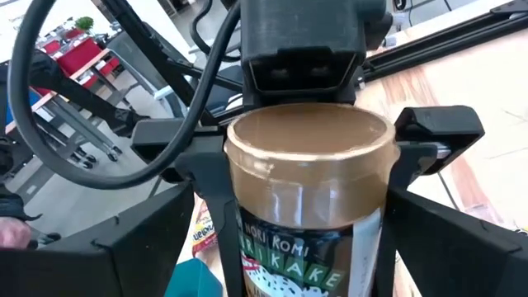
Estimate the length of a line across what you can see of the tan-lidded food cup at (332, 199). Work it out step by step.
Physical size ≈ 4.9 cm
Endpoints: (238, 199), (385, 200)
Size in the image = √((385 - 238)² + (200 - 199)²) = 147 px
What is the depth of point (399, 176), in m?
0.126
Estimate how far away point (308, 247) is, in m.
0.084
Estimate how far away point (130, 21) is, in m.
0.569
